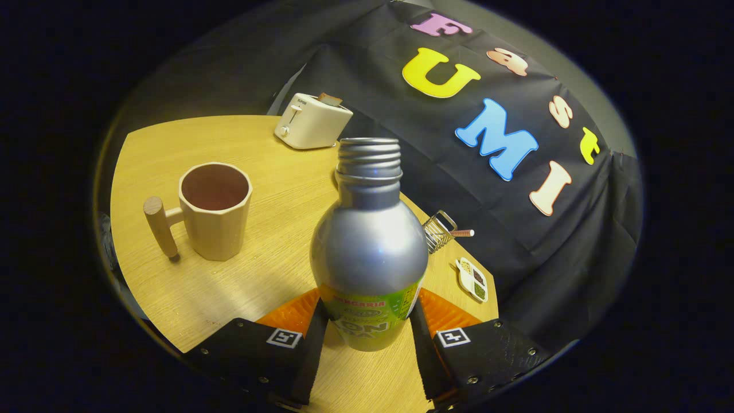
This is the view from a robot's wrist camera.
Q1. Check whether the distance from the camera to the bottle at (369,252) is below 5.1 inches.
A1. Yes

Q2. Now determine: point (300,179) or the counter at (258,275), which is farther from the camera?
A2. point (300,179)

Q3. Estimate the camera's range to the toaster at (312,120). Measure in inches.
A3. 16.4

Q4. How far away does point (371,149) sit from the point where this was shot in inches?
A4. 2.8

